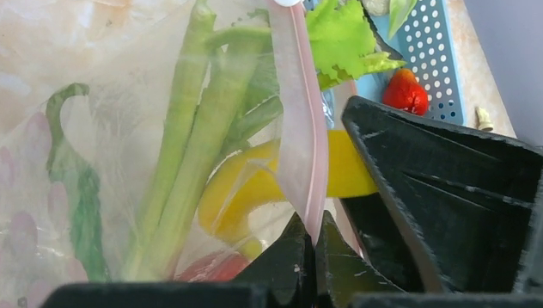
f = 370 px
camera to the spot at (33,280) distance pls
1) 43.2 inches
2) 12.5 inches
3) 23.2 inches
2
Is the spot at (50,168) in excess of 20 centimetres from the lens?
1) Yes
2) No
1
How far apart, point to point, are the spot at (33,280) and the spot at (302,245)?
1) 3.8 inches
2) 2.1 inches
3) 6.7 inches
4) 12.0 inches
4
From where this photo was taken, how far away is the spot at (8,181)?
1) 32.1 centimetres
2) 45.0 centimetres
1
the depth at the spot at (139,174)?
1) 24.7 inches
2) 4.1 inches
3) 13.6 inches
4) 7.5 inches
3
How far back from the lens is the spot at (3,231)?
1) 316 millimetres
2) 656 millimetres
1
